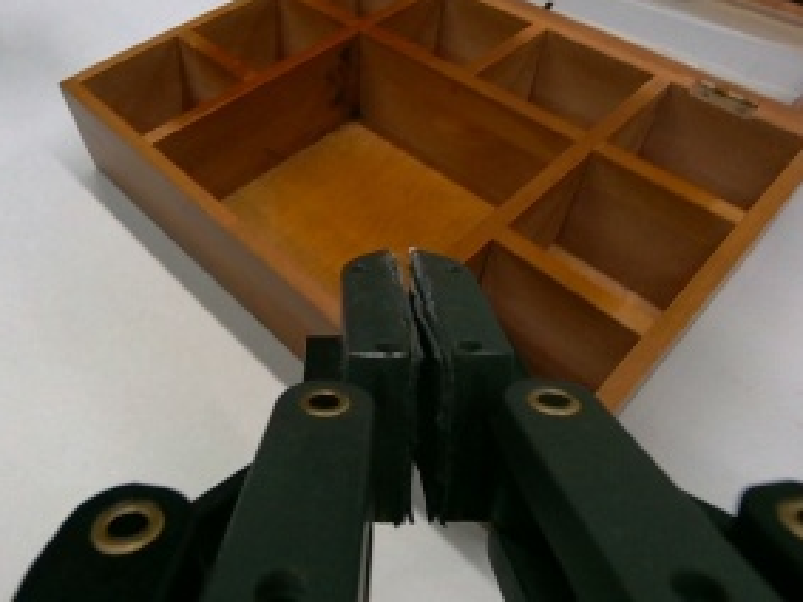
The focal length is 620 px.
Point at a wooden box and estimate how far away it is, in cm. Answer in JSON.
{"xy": [390, 109], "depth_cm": 31.2}
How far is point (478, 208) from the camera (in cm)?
28.5
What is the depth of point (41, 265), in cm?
27.5
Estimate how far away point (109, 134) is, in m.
0.261
